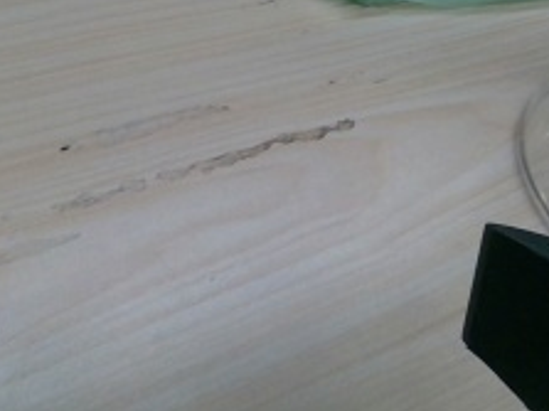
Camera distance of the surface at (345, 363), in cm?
14.0 centimetres
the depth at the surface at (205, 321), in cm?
14.0 centimetres
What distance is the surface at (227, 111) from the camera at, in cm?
19.4 centimetres
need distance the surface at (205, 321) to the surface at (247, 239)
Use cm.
2.9 centimetres
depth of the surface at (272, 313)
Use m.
0.145 metres
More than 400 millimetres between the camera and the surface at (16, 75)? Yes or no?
no
